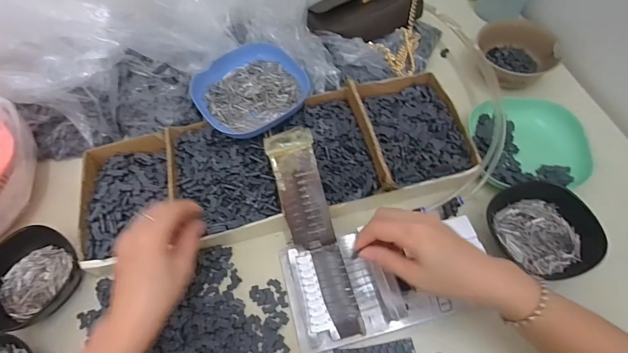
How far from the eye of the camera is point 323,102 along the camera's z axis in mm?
513

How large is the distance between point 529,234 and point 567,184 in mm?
90

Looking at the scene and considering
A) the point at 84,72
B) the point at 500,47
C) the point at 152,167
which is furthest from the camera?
the point at 500,47

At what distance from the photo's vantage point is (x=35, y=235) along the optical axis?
1.474ft

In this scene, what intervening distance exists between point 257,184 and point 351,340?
0.207m

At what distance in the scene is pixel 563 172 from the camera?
1.499 feet

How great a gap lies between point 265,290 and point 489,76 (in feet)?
1.309

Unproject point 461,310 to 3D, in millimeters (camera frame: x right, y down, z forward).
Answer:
(155, 140, 387)

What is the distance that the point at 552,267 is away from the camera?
39.0cm

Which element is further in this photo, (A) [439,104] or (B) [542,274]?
(A) [439,104]

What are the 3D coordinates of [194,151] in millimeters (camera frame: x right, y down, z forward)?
(-154, -32, 477)

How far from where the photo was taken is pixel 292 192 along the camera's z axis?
0.422m

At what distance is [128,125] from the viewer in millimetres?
519

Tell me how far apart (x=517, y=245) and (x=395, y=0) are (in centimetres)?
37.6

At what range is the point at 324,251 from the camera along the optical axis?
427 mm

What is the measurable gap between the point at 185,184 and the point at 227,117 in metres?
0.105

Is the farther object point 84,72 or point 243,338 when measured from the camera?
point 84,72

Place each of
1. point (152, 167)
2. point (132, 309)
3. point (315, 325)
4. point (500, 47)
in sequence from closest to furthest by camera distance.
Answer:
point (132, 309) < point (315, 325) < point (152, 167) < point (500, 47)

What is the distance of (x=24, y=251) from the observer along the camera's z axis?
1.460ft

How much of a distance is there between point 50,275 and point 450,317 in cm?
45.7

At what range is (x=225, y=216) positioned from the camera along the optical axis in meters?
0.441

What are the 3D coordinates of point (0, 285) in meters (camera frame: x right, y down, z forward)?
(-0.361, 0.126, 0.425)

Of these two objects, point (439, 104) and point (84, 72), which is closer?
point (84, 72)
